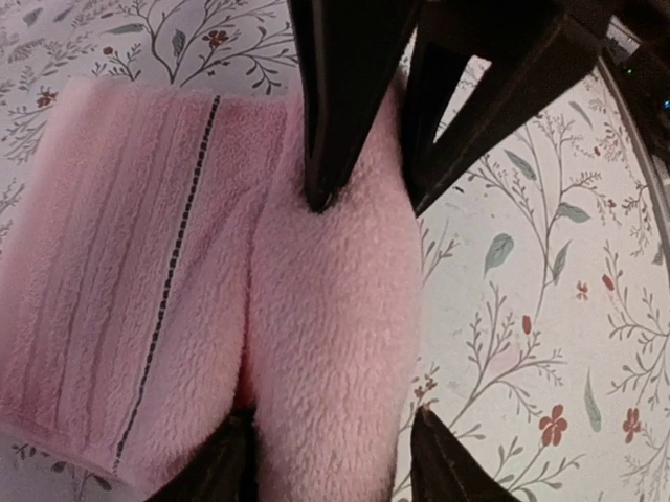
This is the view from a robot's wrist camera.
Input: Is pixel (386, 357) more than 20 cm from where the picture was taken?
Output: no
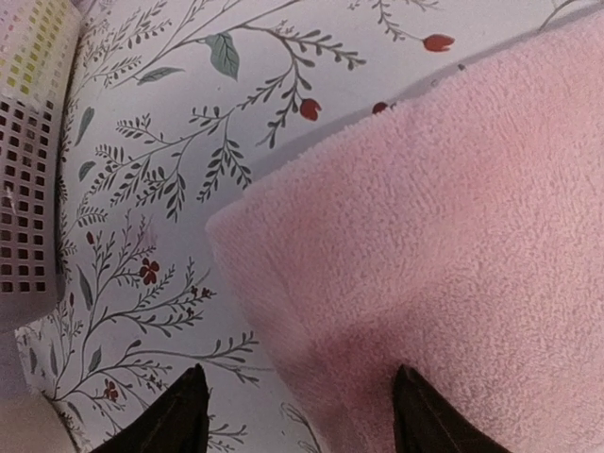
Input: Is pixel (538, 200) more than 5.6 cm from where the picture was taken?
Output: yes
